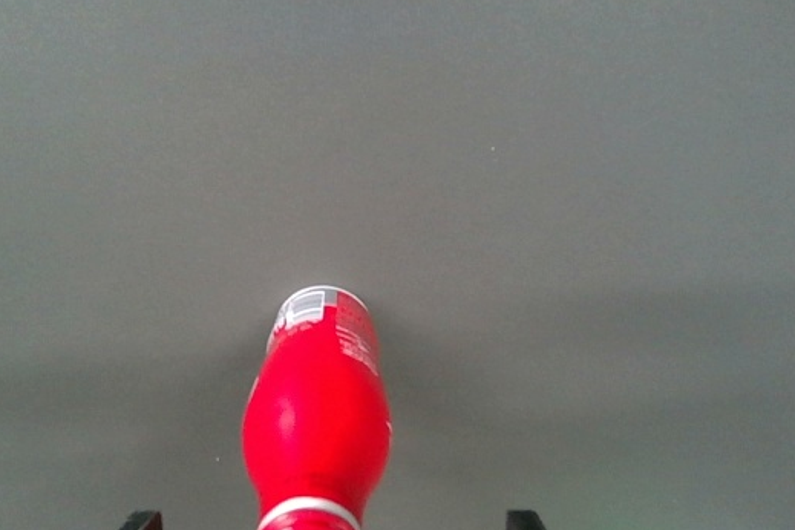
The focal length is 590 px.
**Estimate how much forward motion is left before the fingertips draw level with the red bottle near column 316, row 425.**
2.6 cm ahead.

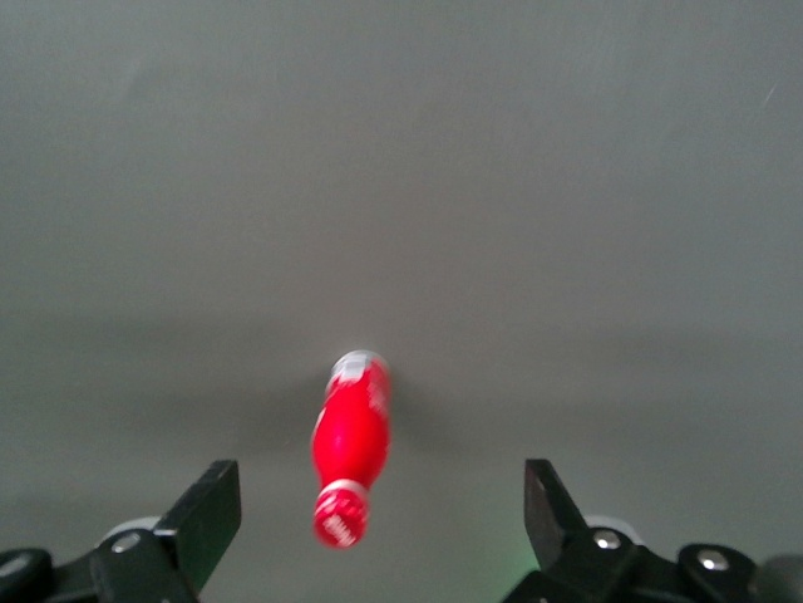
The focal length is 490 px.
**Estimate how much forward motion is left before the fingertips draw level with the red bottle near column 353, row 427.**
15.6 cm ahead.

